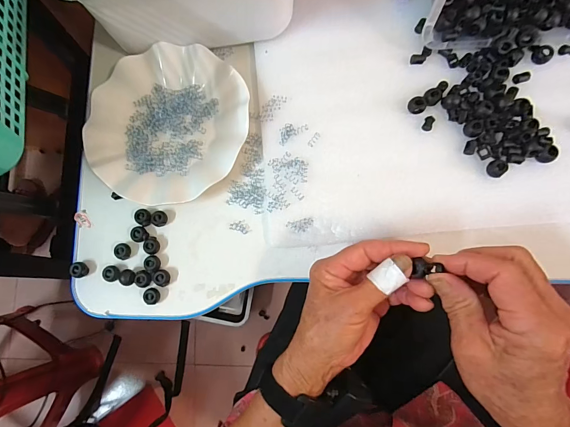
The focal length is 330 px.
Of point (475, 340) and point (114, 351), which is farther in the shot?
point (114, 351)

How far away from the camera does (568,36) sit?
1.267 feet

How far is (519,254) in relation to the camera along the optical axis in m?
0.244

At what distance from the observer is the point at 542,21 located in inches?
14.65

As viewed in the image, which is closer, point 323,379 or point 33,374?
point 323,379

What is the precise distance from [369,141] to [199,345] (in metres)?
0.826

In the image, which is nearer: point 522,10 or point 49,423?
point 522,10

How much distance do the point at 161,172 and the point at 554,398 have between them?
0.379 meters

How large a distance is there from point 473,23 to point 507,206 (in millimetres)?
189

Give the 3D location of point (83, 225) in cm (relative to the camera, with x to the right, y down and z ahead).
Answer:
(-23.5, 1.4, 35.6)

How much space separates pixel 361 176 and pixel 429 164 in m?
0.070

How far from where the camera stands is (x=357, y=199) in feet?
1.177

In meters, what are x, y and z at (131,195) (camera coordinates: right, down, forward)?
(-0.170, -0.020, 0.346)

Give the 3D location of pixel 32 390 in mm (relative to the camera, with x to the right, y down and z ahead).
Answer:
(-608, 426, 694)

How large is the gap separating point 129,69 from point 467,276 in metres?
0.399

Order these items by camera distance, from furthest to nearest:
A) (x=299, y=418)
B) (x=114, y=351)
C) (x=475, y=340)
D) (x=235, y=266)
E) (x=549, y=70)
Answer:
(x=114, y=351), (x=549, y=70), (x=235, y=266), (x=299, y=418), (x=475, y=340)

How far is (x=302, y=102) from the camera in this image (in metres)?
0.380

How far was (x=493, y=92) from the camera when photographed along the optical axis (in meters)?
0.369

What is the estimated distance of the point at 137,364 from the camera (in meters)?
0.946

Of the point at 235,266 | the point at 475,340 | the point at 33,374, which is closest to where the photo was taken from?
the point at 475,340

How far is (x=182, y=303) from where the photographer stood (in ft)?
1.111

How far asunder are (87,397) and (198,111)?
3.198ft

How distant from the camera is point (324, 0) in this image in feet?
1.346
